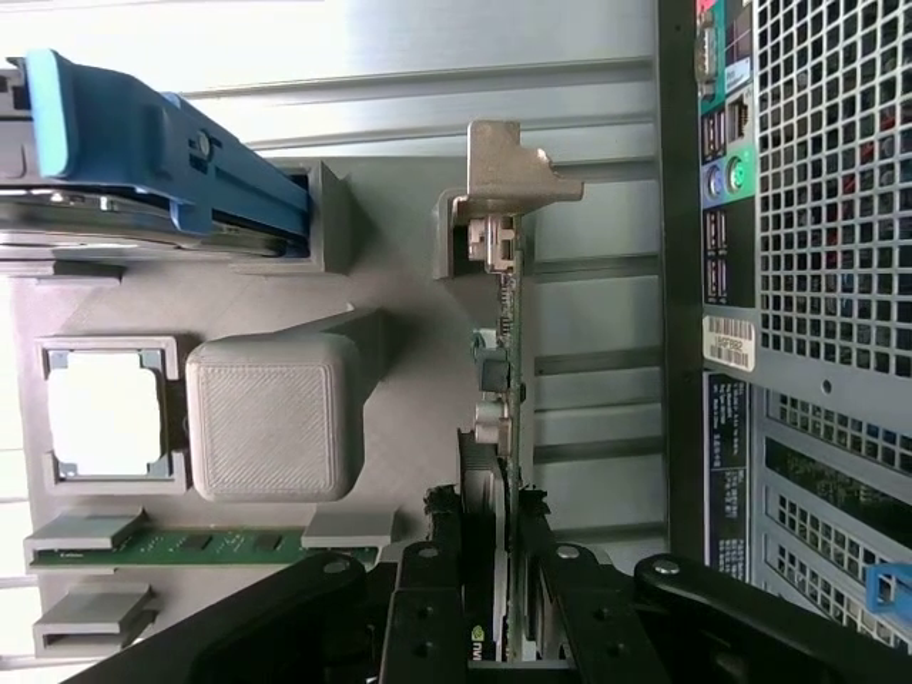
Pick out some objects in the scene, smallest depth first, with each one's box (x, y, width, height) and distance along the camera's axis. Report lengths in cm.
1. gray plastic block: [187, 309, 198, 194], 9.6 cm
2. gray plastic block: [0, 259, 125, 27], 19.5 cm
3. gray plastic block: [231, 161, 122, 115], 20.3 cm
4. green ram stick: [30, 527, 348, 43], 23.0 cm
5. gray plastic block: [33, 581, 122, 76], 23.0 cm
6. gray plastic block: [302, 504, 93, 46], 23.1 cm
7. gray plastic block: [24, 507, 123, 53], 23.2 cm

